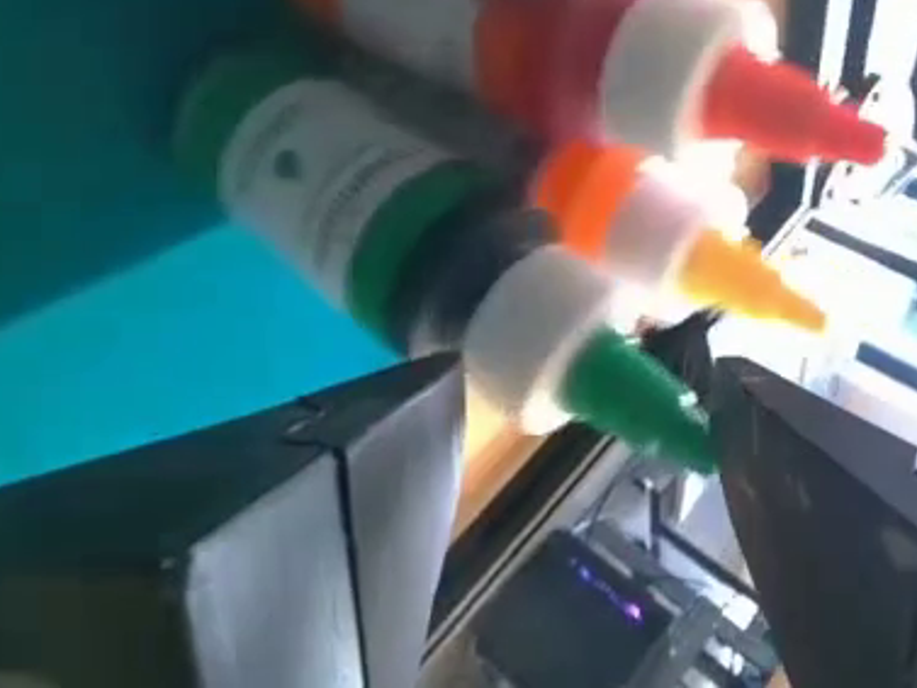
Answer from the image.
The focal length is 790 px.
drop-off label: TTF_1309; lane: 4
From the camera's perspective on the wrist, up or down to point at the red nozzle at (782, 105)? up
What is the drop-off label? TTF_1309
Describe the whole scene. Several squeeze bottles with white collars and coloured pointed tips lie at an angle across the top of the view, against a teal surface on the left. Two dark gripper jaws reach in from the bottom, on either side of the green tip. Behind them are a very bright area on the right and a dark device with a small purple and blue light near the bottom.
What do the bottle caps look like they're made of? Plastic
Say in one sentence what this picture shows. A close-up from a gripper shows squeeze bottles with green, orange and red pointed tips, with a bright, cluttered room behind them.
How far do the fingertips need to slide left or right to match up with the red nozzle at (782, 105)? right: 28 mm
